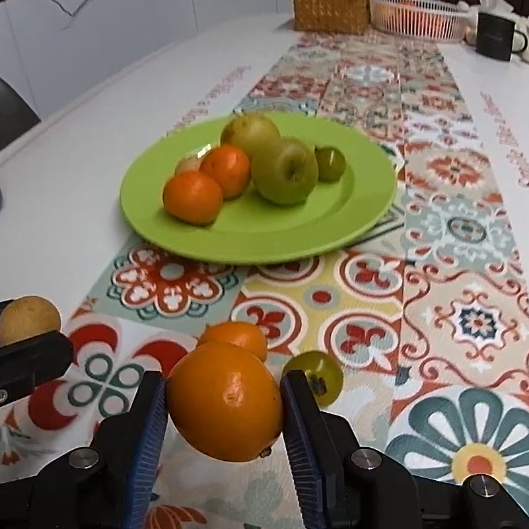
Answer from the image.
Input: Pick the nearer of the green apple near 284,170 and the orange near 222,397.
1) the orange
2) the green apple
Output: 1)
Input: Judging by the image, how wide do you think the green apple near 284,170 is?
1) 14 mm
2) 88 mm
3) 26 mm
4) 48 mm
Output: 4)
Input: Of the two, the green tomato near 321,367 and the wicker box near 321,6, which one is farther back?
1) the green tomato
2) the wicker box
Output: 2)
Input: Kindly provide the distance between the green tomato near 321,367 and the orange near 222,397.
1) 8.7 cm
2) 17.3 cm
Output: 1)
